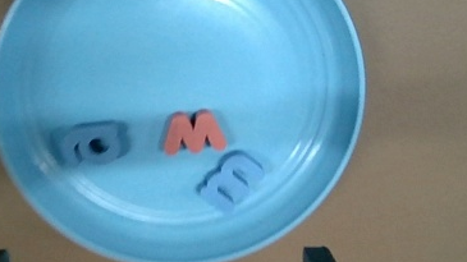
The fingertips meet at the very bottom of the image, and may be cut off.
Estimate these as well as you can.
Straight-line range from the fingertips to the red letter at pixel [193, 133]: 4.8 in.
